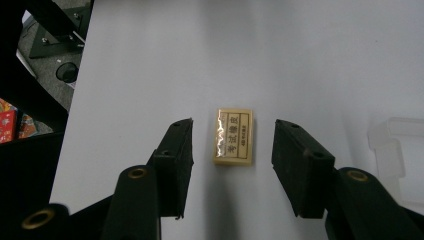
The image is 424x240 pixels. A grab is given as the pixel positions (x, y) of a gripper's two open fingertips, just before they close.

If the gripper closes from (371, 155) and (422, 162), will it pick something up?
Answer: Yes

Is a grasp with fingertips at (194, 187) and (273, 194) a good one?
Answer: No

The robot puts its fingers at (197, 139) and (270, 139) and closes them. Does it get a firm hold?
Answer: Yes

